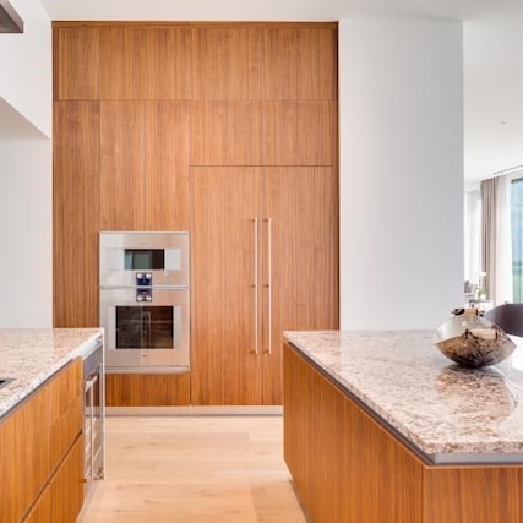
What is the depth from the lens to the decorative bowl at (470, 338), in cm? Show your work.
Edges: (452, 312), (507, 358)
Real span parallel to the image plane ≈ 23.4 cm
Span in pixels = √((507 - 452)² + (358 - 312)²) = 72 px
Focal length ≈ 540 px
Distance = focal length × real span / span in pixels = 540 × 23.4 / 72 = 175.5 cm
